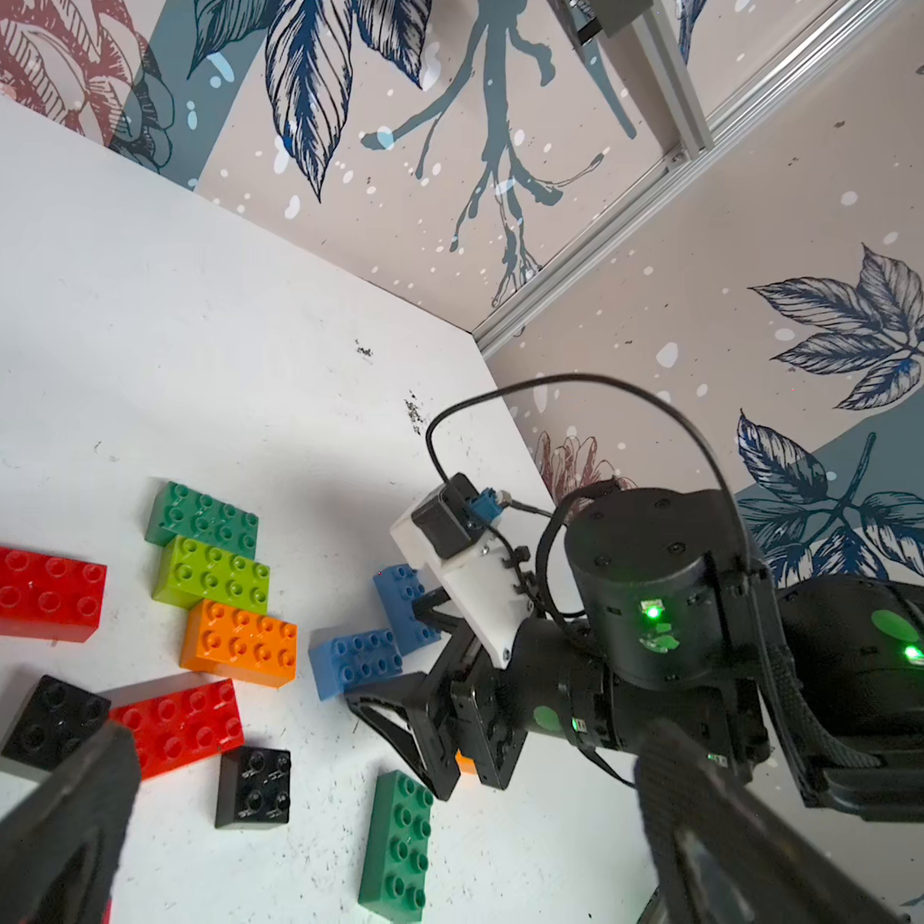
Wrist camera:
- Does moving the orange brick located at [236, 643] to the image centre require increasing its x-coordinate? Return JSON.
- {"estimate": "yes"}
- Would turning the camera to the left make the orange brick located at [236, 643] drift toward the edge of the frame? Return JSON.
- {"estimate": "no"}
